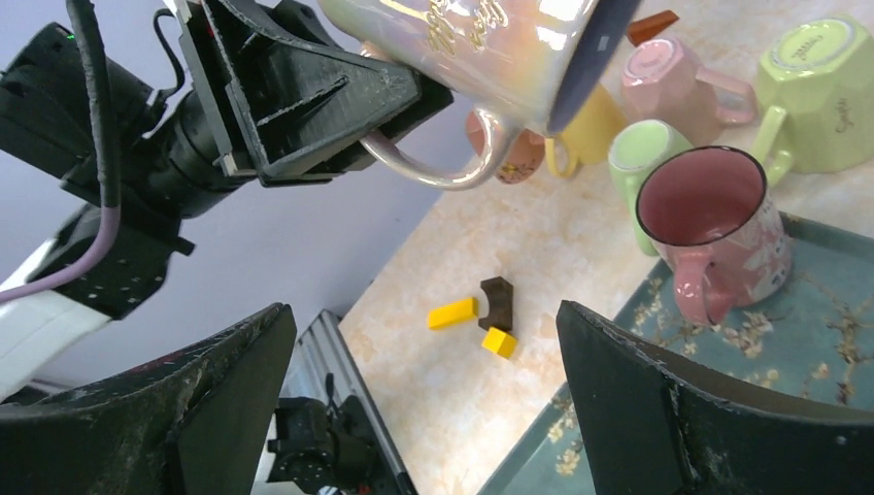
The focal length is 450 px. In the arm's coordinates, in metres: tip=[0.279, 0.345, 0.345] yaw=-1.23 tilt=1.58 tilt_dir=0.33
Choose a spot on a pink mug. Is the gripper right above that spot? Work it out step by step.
Pink mug: pixel (708, 216)
Going straight down, the gripper lands at: (689, 490)
Gap right in the image: about 0.099 m
Gap up in the image: about 0.189 m
Image right, in the arm's axes = (cos(yaw), sin(yaw)) = (cos(-1.23), sin(-1.23)) = (0.334, -0.942)
Image up, in the arm's axes = (-sin(yaw), cos(yaw)) = (0.942, 0.334)
Move = gap right * image right + gap up * image up = 0.099 * (0.334, -0.942) + 0.189 * (0.942, 0.334) = (0.211, -0.030) m
Target = tip + move = (0.279, 0.345) + (0.211, -0.030) = (0.490, 0.315) m
Length of the move = sqrt(0.211^2 + (-0.030)^2) = 0.213 m
Lined up (within 0.02 m)? 0.213 >= 0.02, so no
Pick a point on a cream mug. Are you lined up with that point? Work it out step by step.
Cream mug: pixel (519, 54)
Going straight down, the gripper lands at: (689, 490)
Gap right in the image: about 0.061 m (measured in the arm's xy plane; from this camera angle, the point appears left of the landing spot)
Gap up in the image: about 0.060 m
Image right, in the arm's axes = (cos(yaw), sin(yaw)) = (cos(-1.23), sin(-1.23)) = (0.334, -0.942)
Image up, in the arm's axes = (-sin(yaw), cos(yaw)) = (0.942, 0.334)
Move = gap right * image right + gap up * image up = 0.061 * (0.334, -0.942) + 0.060 * (0.942, 0.334) = (0.077, -0.037) m
Target = tip + move = (0.279, 0.345) + (0.077, -0.037) = (0.356, 0.308) m
Length of the move = sqrt(0.077^2 + (-0.037)^2) = 0.085 m
Lined up (within 0.02 m)? 0.085 >= 0.02, so no
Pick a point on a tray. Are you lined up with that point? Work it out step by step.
Tray: pixel (793, 342)
Going straight down, the gripper lands at: (689, 490)
Gap right in the image: about 0.110 m
Gap up in the image: about 0.086 m
Image right, in the arm's axes = (cos(yaw), sin(yaw)) = (cos(-1.23), sin(-1.23)) = (0.334, -0.942)
Image up, in the arm's axes = (-sin(yaw), cos(yaw)) = (0.942, 0.334)
Move = gap right * image right + gap up * image up = 0.110 * (0.334, -0.942) + 0.086 * (0.942, 0.334) = (0.118, -0.075) m
Target = tip + move = (0.279, 0.345) + (0.118, -0.075) = (0.397, 0.270) m
Length of the move = sqrt(0.118^2 + (-0.075)^2) = 0.140 m
Lined up (within 0.02 m)? 0.140 >= 0.02, so no
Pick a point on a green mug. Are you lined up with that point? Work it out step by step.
Green mug: pixel (647, 141)
Going straight down, the gripper lands at: (689, 490)
Gap right in the image: about 0.083 m (measured in the arm's xy plane; from this camera angle, the point appears left of the landing spot)
Gap up in the image: about 0.253 m
Image right, in the arm's axes = (cos(yaw), sin(yaw)) = (cos(-1.23), sin(-1.23)) = (0.334, -0.942)
Image up, in the arm's axes = (-sin(yaw), cos(yaw)) = (0.942, 0.334)
Move = gap right * image right + gap up * image up = 0.083 * (0.334, -0.942) + 0.253 * (0.942, 0.334) = (0.266, 0.006) m
Target = tip + move = (0.279, 0.345) + (0.266, 0.006) = (0.545, 0.351) m
Length of the move = sqrt(0.266^2 + 0.006^2) = 0.266 m
Lined up (within 0.02 m)? 0.266 >= 0.02, so no
